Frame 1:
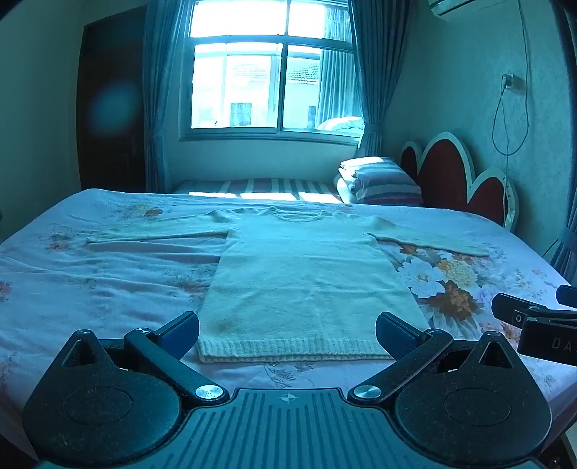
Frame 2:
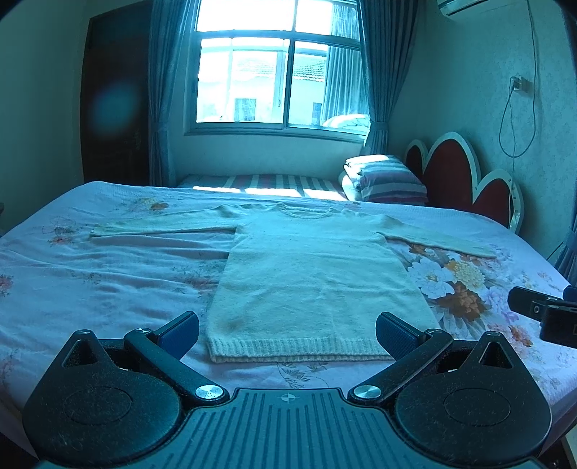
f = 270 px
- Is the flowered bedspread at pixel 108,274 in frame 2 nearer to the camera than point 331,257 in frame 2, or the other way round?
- The flowered bedspread at pixel 108,274 in frame 2
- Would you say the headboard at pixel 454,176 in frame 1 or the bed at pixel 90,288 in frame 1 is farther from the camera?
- The headboard
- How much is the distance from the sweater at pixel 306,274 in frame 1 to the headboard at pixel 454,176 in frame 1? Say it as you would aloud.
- One hundred forty-eight centimetres
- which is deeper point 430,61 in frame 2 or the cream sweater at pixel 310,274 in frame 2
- Point 430,61 in frame 2
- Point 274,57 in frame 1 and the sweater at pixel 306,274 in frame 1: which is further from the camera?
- Point 274,57 in frame 1
